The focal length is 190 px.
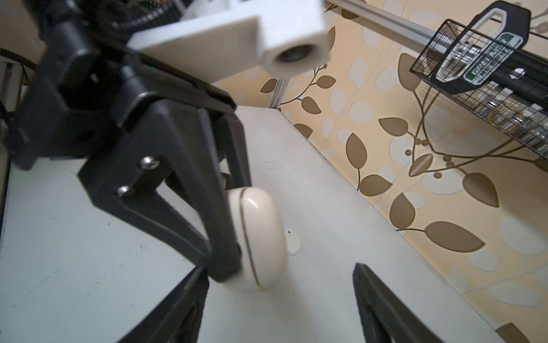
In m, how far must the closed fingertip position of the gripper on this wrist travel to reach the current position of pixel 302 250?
0.312

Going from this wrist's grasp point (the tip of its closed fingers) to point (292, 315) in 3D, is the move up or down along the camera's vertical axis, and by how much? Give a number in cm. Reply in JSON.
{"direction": "down", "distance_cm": 16.1}

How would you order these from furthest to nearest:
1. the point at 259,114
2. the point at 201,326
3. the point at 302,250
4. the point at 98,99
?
the point at 259,114 → the point at 302,250 → the point at 201,326 → the point at 98,99

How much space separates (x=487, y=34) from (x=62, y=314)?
69.3 centimetres

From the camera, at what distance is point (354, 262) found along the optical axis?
1.369 ft

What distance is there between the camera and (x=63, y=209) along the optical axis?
0.267 metres

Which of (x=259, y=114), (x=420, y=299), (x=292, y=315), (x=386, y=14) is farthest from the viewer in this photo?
(x=259, y=114)

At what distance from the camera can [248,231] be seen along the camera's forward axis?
9.4 cm

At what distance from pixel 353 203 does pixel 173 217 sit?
55.9 centimetres

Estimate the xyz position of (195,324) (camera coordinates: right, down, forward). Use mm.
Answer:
(-37, 63, 82)

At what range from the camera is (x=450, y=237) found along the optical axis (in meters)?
0.510

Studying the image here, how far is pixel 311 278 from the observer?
346mm

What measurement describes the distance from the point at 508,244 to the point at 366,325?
0.605 metres

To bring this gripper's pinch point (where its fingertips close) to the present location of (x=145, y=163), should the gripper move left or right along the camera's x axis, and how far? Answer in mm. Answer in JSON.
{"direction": "left", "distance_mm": 59}

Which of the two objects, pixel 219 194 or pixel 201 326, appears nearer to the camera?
pixel 219 194

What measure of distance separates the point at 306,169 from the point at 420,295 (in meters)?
0.389

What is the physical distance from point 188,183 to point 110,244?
10.79 inches

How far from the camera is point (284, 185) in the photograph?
0.502 meters

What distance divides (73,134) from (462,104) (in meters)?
0.514

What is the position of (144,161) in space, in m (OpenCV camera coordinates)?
(-0.060, -0.002, 0.084)

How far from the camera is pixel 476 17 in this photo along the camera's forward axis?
1.078 feet

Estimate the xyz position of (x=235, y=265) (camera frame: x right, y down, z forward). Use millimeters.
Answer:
(-22, 45, 94)

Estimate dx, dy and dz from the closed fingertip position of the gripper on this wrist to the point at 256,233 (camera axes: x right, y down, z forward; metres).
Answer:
(-0.011, -0.019, 0.001)

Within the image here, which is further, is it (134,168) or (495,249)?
(495,249)

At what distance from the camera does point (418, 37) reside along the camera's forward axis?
49.3 cm

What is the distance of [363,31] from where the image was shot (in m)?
0.608

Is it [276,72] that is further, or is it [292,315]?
[292,315]
